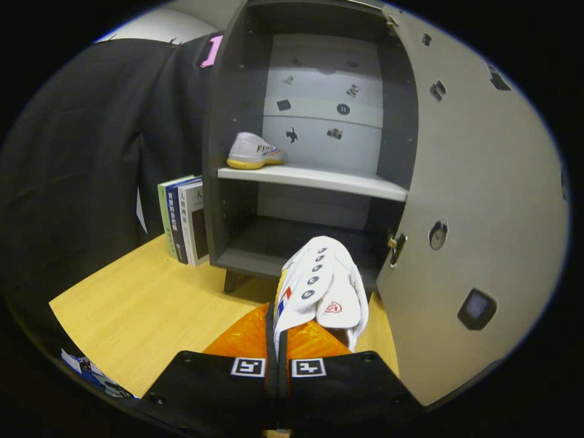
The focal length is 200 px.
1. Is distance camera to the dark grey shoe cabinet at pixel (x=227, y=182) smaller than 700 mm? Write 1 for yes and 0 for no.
1
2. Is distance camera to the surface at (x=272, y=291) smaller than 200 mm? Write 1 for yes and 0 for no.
0
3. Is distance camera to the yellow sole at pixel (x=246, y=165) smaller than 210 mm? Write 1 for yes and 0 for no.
0
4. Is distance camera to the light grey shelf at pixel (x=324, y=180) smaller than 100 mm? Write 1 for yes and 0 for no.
0
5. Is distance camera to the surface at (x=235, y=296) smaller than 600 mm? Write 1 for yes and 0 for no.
1
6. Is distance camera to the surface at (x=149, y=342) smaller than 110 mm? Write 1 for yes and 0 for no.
0
